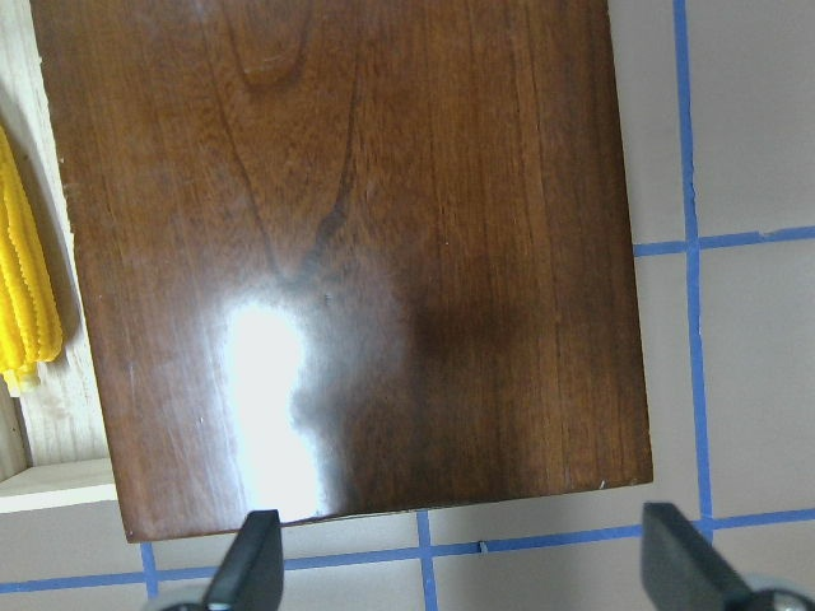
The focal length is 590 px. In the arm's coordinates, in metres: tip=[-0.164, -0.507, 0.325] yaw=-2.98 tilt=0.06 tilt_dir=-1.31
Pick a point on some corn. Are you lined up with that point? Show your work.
Corn: at (29, 321)
Going straight down, the gripper lands at: (440, 414)
Gap right in the picture ≈ -0.233 m
Gap up in the picture ≈ 0.046 m
Picture right, in the arm's axes = (cos(yaw), sin(yaw)) = (cos(-2.98), sin(-2.98)) = (-0.987, -0.161)
Picture up, in the arm's axes = (-sin(yaw), cos(yaw)) = (0.161, -0.987)
Move = gap right · picture right + gap up · picture up = -0.233 · (-0.987, -0.161) + 0.046 · (0.161, -0.987) = (0.237, -0.008) m
New position = tip + move = (-0.164, -0.507) + (0.237, -0.008) = (0.073, -0.515) m
Distance to move = √(0.237² + (-0.008)²) = 0.237 m
Lined up (within 0.02 m)? 0.237 ≥ 0.02, so no
